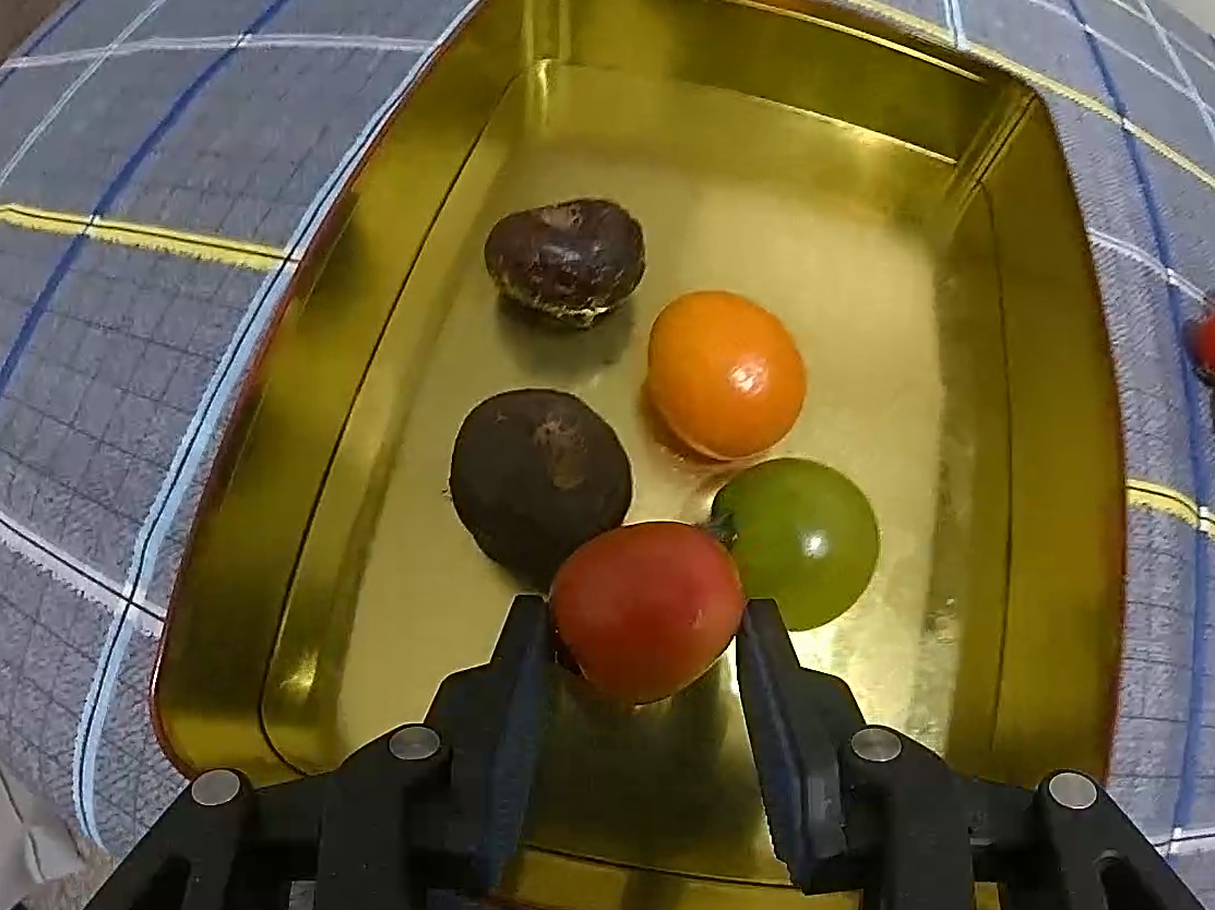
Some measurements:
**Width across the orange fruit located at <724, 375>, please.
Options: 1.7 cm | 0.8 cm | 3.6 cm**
3.6 cm

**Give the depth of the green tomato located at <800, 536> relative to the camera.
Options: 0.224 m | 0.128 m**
0.128 m

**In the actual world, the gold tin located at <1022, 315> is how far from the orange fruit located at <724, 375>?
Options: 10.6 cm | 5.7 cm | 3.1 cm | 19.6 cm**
10.6 cm

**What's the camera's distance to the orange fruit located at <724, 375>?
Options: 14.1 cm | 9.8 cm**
14.1 cm

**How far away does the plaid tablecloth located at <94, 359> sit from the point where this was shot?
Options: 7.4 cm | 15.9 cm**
15.9 cm

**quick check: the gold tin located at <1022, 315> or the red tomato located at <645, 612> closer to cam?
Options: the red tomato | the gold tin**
the red tomato

